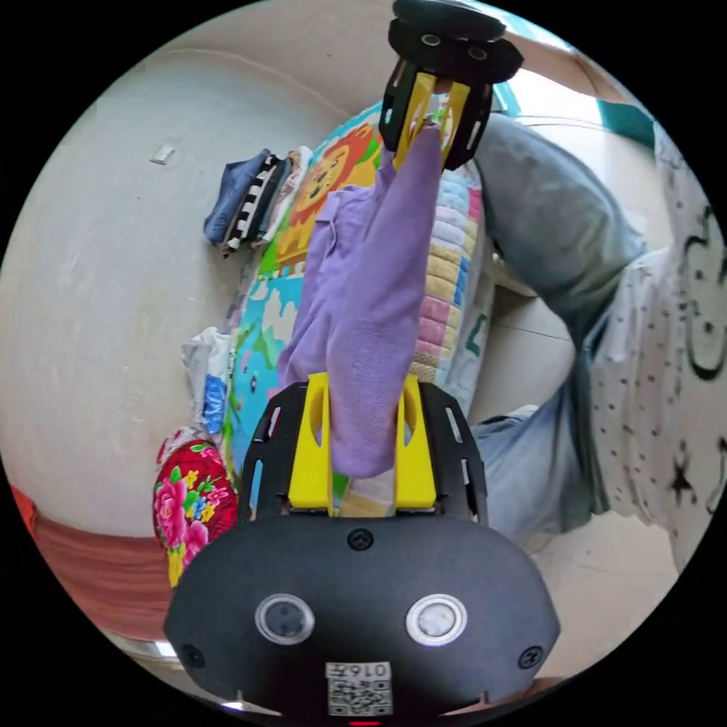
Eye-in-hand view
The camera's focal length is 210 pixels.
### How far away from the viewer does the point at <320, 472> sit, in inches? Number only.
2.7

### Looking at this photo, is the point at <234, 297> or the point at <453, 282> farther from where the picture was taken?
point at <234, 297>

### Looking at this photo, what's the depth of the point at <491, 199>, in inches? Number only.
11.6

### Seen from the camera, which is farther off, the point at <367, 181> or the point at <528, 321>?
point at <528, 321>

